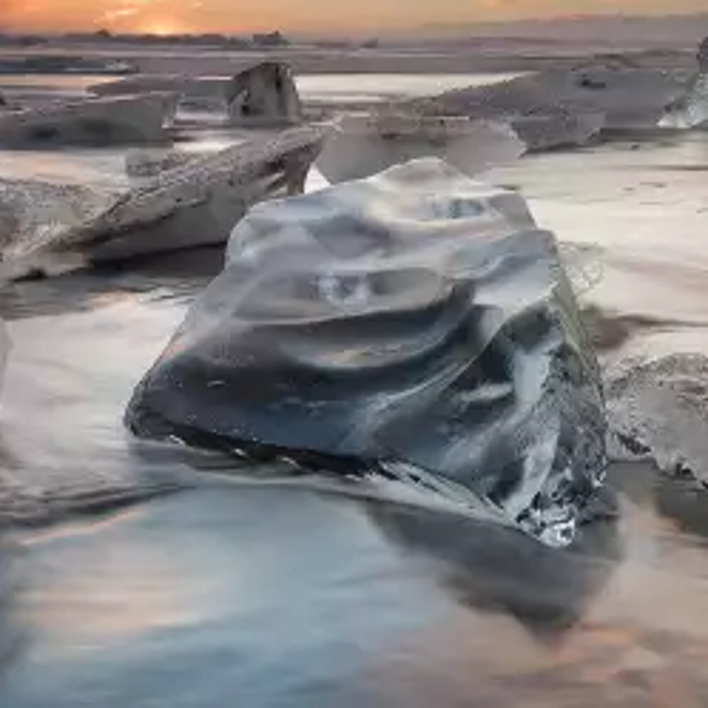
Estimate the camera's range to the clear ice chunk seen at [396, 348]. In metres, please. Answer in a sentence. The clear ice chunk seen at [396, 348] is at a depth of 2.855 m.
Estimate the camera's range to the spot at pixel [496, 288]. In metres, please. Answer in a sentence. The spot at pixel [496, 288] is at a depth of 2.934 m.
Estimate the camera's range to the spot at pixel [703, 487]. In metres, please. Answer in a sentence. The spot at pixel [703, 487] is at a depth of 2.759 m.
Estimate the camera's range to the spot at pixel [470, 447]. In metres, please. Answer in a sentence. The spot at pixel [470, 447] is at a depth of 2.652 m.
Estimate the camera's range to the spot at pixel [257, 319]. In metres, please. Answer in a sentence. The spot at pixel [257, 319] is at a depth of 2.965 m.
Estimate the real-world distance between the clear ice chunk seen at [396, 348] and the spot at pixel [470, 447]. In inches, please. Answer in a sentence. Going straight from the clear ice chunk seen at [396, 348] to the spot at pixel [470, 447] covers 10.7 in.
